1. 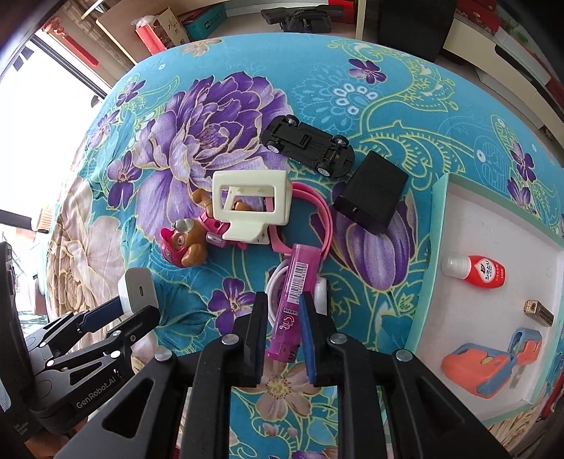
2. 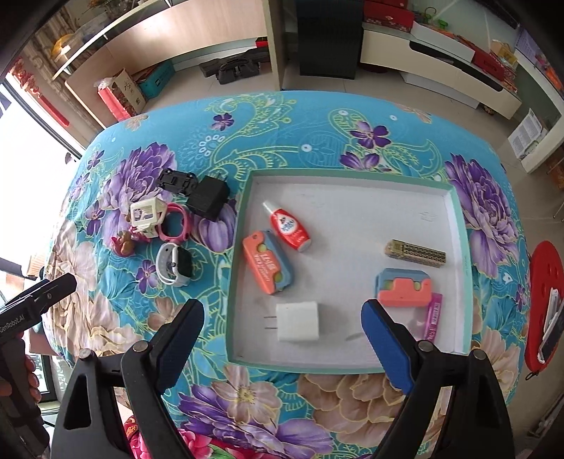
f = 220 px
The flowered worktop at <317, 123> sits 0.304 m from the camera.
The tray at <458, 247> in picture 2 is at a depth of 0.221 m.
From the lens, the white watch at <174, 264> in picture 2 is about 0.234 m away.
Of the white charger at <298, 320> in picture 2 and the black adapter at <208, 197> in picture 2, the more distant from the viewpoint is the black adapter.
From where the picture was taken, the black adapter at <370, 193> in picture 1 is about 0.140 m away.
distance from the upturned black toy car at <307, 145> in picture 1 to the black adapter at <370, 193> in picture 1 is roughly 0.061 m
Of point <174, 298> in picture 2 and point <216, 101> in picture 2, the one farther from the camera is point <216, 101> in picture 2.
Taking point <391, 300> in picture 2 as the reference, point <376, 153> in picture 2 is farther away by 0.076 m.
